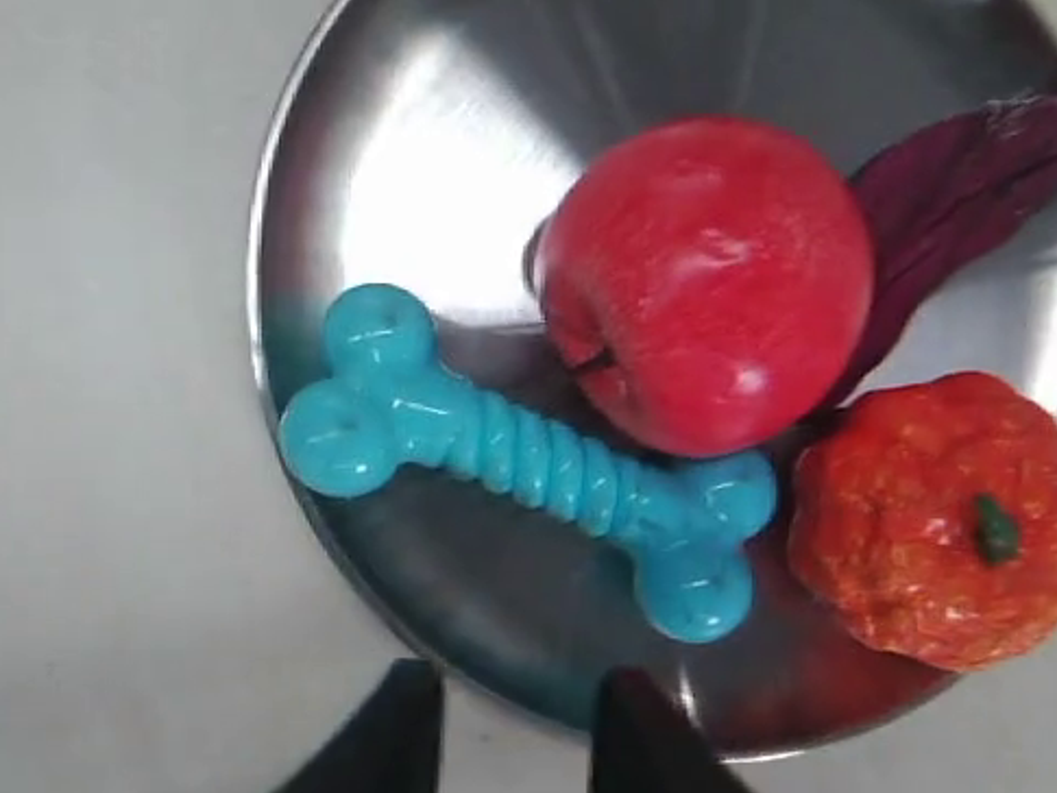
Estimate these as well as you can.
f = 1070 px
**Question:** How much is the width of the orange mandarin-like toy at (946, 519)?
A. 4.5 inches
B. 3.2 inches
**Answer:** B

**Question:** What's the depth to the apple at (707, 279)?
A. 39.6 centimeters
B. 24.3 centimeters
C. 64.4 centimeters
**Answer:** B

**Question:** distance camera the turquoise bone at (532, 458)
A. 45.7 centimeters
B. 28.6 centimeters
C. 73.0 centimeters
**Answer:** B

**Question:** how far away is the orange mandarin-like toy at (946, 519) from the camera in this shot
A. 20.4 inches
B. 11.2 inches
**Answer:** B

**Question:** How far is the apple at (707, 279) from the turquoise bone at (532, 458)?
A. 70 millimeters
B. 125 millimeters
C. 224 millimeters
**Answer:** A

